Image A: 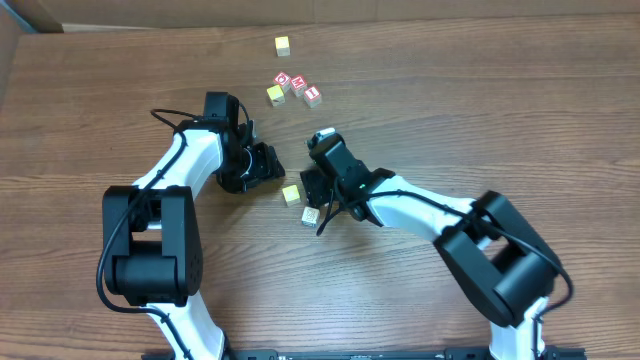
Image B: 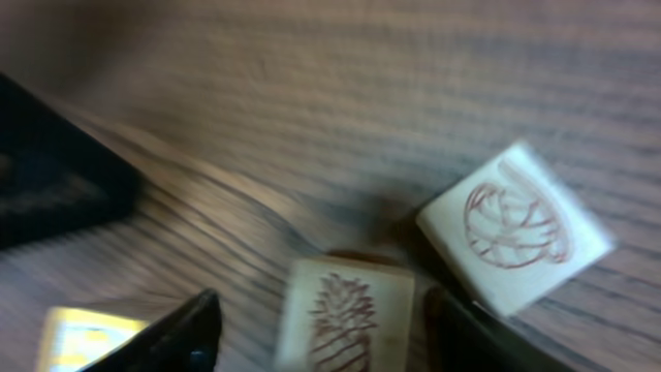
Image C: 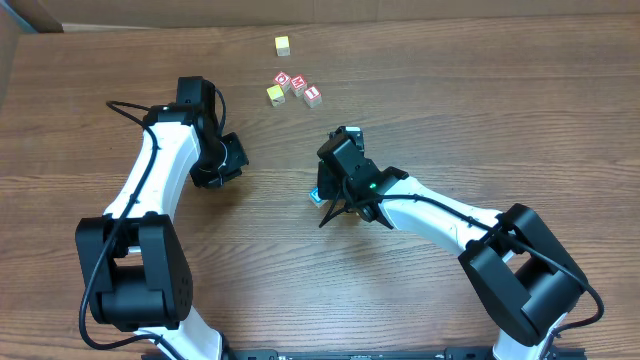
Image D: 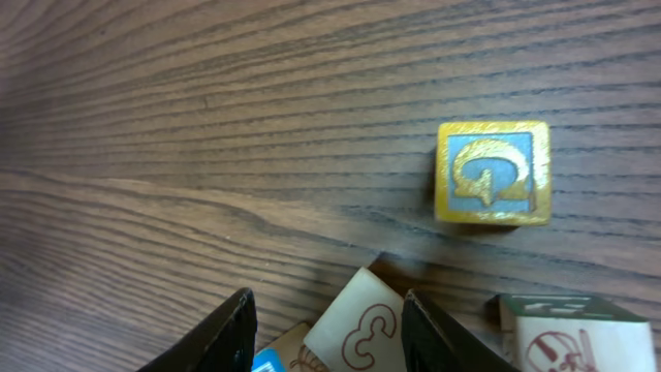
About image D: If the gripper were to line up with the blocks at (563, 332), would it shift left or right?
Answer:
right
